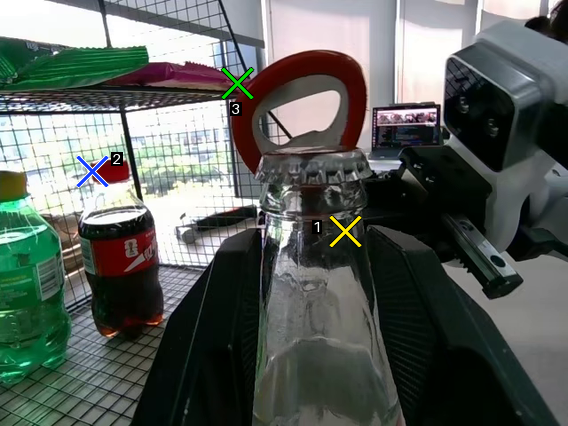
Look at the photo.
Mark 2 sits 11 inches from the camera.
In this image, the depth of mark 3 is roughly 12 inches.
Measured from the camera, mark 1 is 4 inches away.
